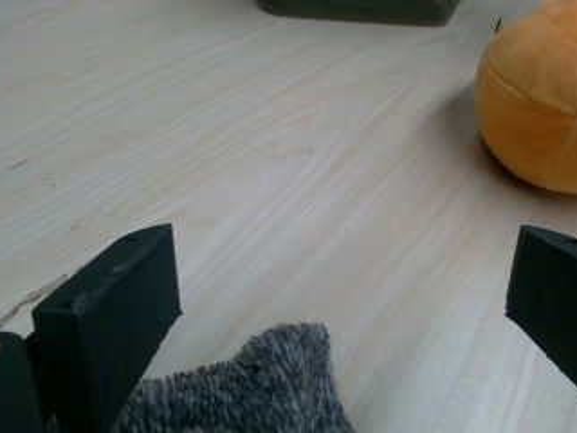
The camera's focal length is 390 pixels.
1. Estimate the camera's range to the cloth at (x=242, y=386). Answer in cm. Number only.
12.9
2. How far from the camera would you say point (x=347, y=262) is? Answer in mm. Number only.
193
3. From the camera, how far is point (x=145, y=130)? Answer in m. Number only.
0.246
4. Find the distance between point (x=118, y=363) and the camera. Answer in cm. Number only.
7.1
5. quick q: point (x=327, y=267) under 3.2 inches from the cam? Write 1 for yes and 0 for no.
0
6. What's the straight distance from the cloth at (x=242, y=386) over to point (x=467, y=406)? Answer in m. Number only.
0.092
